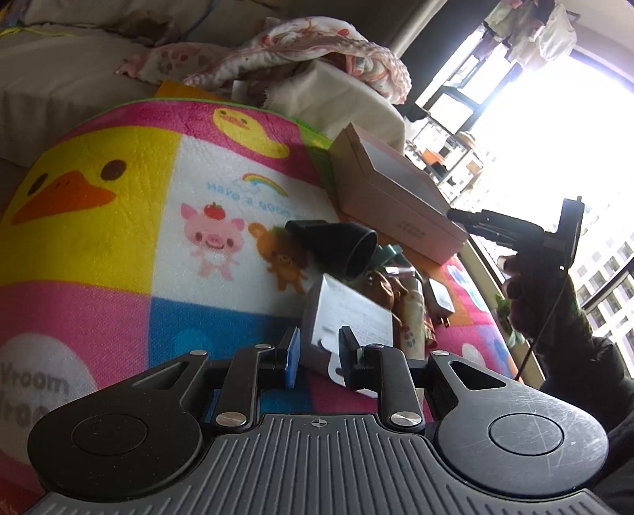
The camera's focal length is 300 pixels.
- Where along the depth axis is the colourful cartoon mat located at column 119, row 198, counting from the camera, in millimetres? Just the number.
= 177
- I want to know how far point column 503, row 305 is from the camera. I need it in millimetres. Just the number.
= 1583
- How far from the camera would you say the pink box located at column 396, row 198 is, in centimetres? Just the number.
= 34.8
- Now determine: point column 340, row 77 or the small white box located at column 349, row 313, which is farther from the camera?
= point column 340, row 77
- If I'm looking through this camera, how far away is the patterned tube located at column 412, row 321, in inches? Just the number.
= 8.8
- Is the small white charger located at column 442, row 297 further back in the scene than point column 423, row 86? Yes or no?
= no
